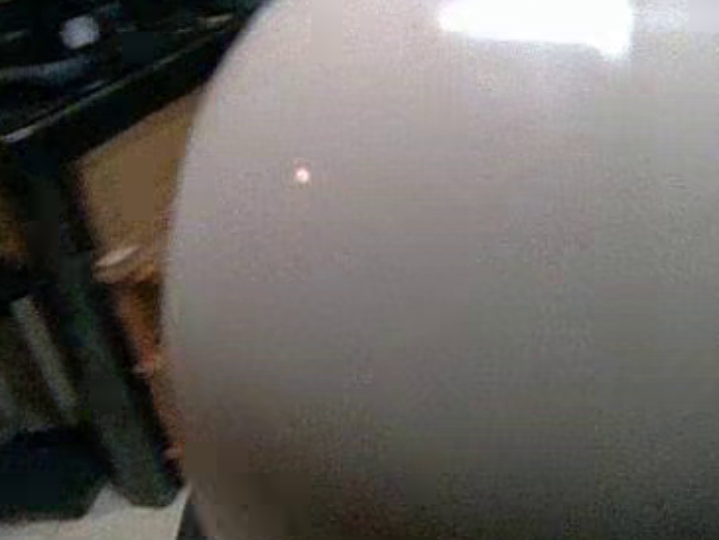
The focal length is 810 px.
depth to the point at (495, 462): 6.2 cm
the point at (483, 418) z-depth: 6.2 cm
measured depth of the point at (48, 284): 113.0 cm
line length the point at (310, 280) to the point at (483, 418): 1.8 cm
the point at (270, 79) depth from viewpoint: 7.2 cm
